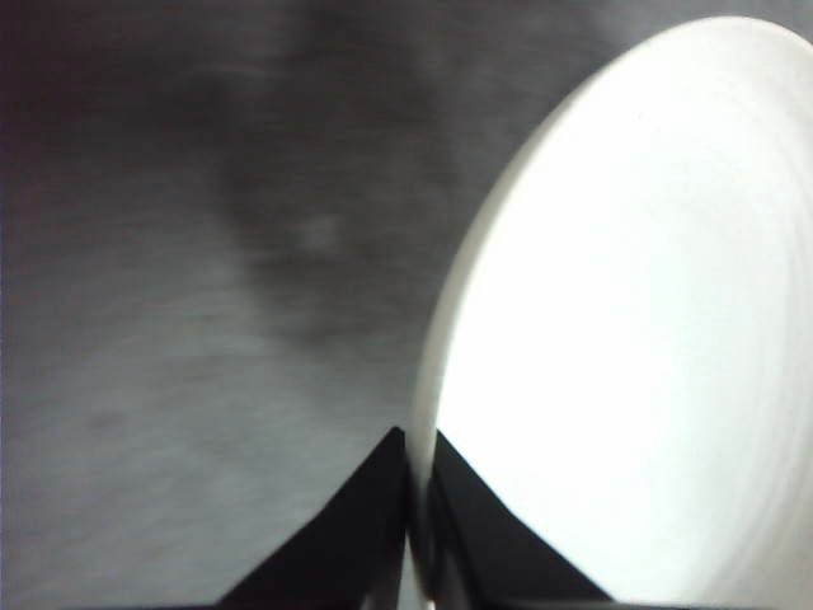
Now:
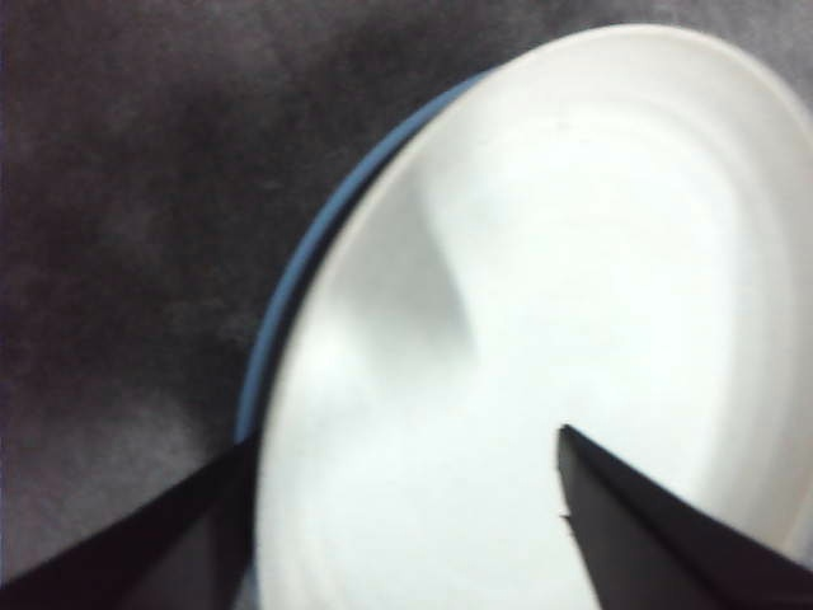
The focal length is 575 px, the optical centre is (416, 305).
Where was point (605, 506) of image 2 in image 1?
on the gripper
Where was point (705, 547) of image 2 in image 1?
on the gripper
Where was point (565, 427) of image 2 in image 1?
on the gripper
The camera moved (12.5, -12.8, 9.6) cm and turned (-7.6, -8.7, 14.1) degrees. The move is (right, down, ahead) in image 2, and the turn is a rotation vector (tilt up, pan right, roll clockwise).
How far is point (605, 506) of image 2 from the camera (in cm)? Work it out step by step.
In image 1: it moves with the camera, so can't triangulate
Estimated depth ≈ 9.6 cm
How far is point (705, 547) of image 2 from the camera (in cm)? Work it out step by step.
In image 1: it moves with the camera, so can't triangulate
Estimated depth ≈ 7.6 cm
